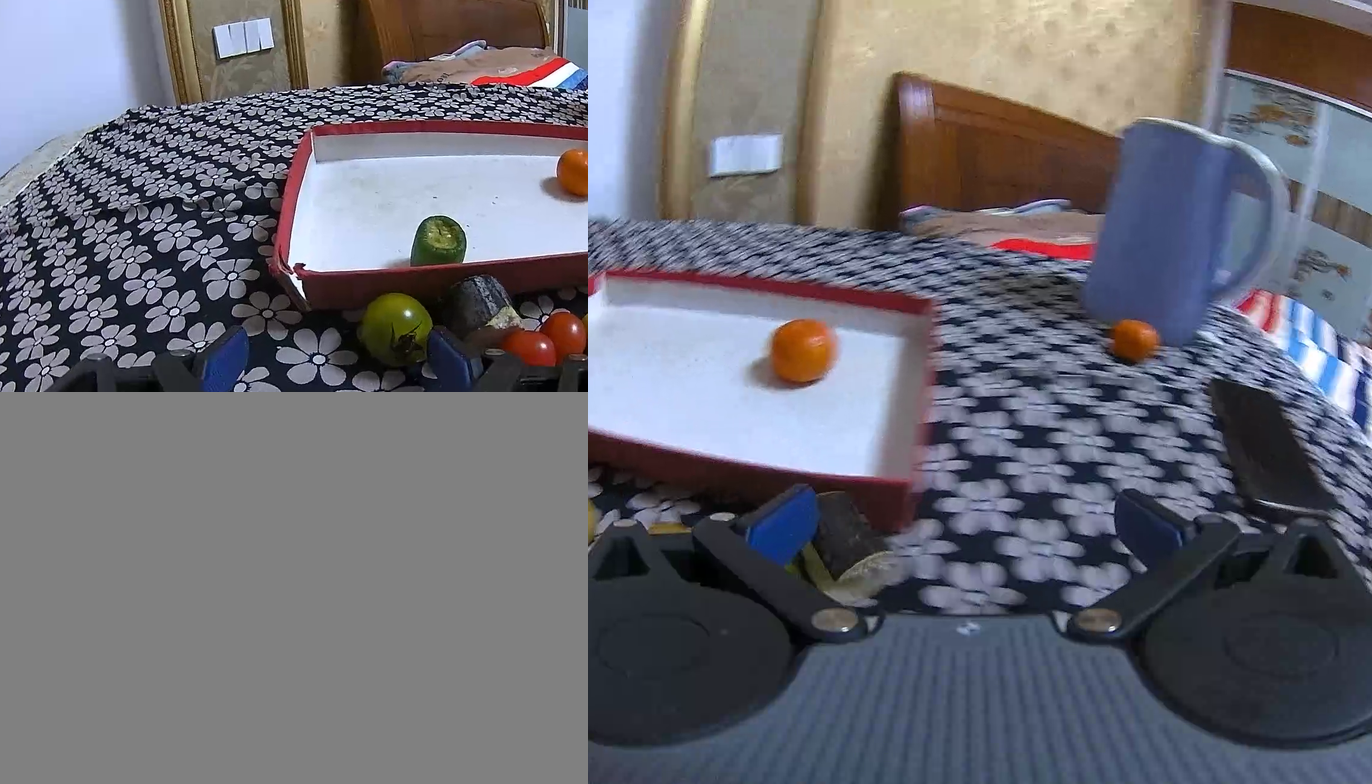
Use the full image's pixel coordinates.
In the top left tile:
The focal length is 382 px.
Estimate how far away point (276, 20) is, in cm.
94.5
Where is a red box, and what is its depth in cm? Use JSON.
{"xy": [496, 270], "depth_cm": 17.9}
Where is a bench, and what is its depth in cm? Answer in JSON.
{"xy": [88, 219], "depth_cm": 30.7}
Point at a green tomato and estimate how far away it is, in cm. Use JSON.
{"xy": [396, 329], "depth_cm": 15.8}
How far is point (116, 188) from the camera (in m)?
0.36
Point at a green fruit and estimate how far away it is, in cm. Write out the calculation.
Location: (439, 242)
Endpoints: (413, 241), (466, 241)
Apparent size = 466 - 413 = 53 px
Physical size: about 2.9 cm
Distance from the camera = focal length * physical size / apparent size = 382 * 2.9 / 53 = 20.9 cm
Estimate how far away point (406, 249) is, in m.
0.24
